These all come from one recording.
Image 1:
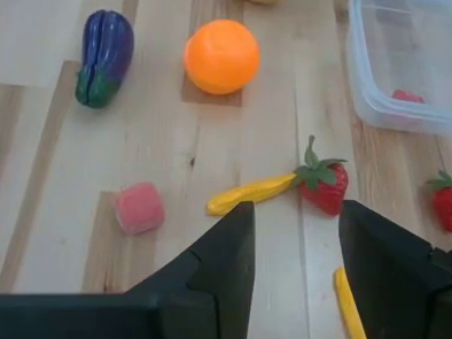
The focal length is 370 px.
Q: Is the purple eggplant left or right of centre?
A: Left
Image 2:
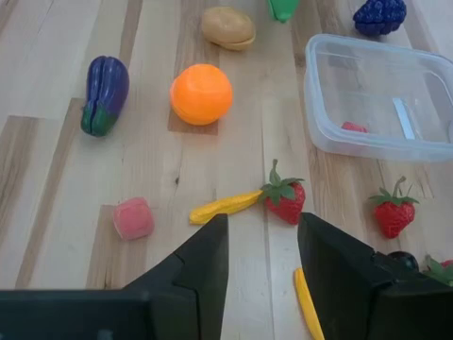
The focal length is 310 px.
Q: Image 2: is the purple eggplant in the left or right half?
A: Left
